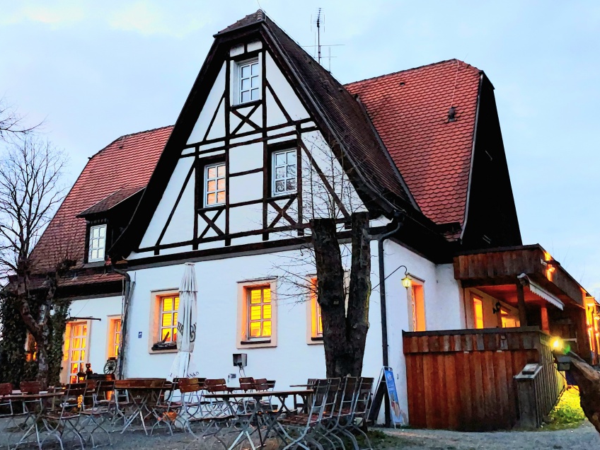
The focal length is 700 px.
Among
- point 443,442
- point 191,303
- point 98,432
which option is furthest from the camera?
point 191,303

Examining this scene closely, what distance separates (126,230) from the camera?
52.5 feet

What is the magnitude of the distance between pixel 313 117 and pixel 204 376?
19.3 ft

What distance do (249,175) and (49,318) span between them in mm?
5159

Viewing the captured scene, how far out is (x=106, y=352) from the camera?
17.4m

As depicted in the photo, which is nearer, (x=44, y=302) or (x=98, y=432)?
(x=98, y=432)

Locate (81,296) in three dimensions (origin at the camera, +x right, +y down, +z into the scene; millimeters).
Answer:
(-5813, 1905, 18391)

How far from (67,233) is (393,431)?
12760mm

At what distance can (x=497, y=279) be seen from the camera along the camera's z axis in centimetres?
1476

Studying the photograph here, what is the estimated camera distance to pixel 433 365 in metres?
12.8

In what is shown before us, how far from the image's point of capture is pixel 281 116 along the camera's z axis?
49.3 feet

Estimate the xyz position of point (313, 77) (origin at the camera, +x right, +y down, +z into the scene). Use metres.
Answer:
(0.31, -3.48, 16.46)

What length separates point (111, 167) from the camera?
2214cm

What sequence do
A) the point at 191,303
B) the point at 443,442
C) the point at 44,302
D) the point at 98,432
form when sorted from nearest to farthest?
the point at 443,442, the point at 98,432, the point at 191,303, the point at 44,302

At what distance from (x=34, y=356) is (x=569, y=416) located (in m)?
13.3

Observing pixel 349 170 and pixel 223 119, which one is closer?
pixel 349 170

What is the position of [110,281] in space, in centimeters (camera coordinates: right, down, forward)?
(-483, 143, 1769)

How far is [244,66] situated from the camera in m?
16.1

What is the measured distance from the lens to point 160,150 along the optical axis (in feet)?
70.2

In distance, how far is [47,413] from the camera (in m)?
9.85

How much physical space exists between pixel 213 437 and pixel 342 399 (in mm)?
2930

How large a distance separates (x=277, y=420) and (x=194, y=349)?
23.8ft

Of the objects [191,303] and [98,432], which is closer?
[98,432]
